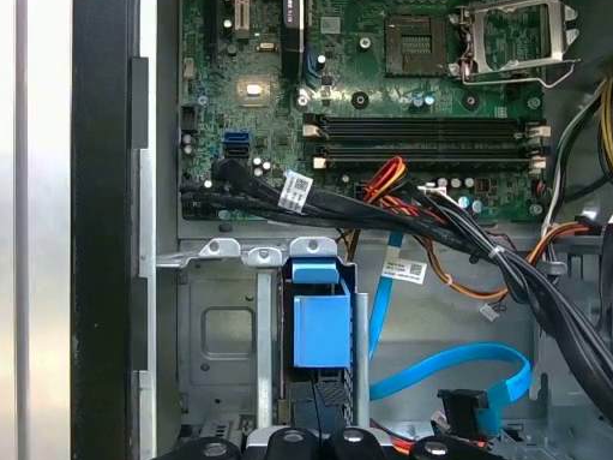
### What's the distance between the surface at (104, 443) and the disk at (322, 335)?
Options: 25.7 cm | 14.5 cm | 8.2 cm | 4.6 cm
8.2 cm

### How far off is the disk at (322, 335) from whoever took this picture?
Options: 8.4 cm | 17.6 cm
17.6 cm

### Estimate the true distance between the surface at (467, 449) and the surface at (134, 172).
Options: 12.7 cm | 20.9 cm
12.7 cm

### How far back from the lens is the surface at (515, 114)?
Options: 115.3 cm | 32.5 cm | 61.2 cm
32.5 cm

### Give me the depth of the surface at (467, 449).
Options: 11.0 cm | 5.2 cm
11.0 cm

